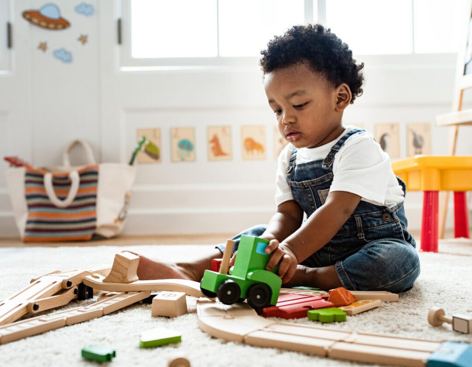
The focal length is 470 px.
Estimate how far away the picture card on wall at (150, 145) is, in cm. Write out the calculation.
Edges: (148, 128), (148, 163)
Real size ≈ 14.8 cm
Apparent size = 163 - 128 = 35 px
Distance from the camera = focal length · real size / apparent size = 470 · 14.8 / 35 = 198.7 cm
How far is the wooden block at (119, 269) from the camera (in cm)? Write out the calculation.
Edges: (103, 279), (138, 279)
Real size ≈ 5.3 cm
Apparent size = 138 - 103 = 35 px
Distance from the camera = focal length · real size / apparent size = 470 · 5.3 / 35 = 71.2 cm
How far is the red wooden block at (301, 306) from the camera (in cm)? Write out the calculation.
Edges: (261, 311), (333, 305)
Real size ≈ 9.3 cm
Apparent size = √((333 - 261)² + (311 - 305)²) = 72 px
Distance from the camera = focal length · real size / apparent size = 470 · 9.3 / 72 = 60.7 cm
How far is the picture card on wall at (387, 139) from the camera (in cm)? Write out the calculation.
Edges: (391, 122), (391, 159)
Real size ≈ 15.2 cm
Apparent size = 159 - 122 = 37 px
Distance from the camera = focal length · real size / apparent size = 470 · 15.2 / 37 = 193.1 cm
